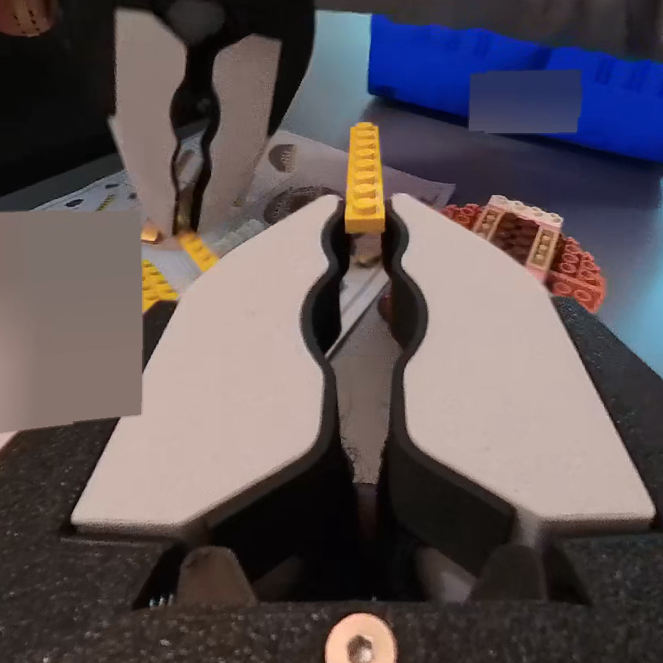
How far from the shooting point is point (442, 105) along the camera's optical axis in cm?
46.3

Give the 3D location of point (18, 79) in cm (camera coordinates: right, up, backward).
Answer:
(-15.5, 12.9, -28.8)

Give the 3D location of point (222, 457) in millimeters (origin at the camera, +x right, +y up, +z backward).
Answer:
(-13, -14, -75)

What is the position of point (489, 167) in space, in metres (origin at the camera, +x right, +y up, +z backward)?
(0.120, 0.126, -0.420)

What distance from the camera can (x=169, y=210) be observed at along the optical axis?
0.250 meters

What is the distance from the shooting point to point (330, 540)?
0.200m

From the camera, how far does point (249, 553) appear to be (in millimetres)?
75

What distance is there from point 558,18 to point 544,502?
1.076ft

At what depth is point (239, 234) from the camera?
0.310 metres

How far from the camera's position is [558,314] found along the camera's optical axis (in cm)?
9.0

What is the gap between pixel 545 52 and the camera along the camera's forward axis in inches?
15.67

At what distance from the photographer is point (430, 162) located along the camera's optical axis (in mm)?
414

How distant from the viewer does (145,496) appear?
7.2 centimetres
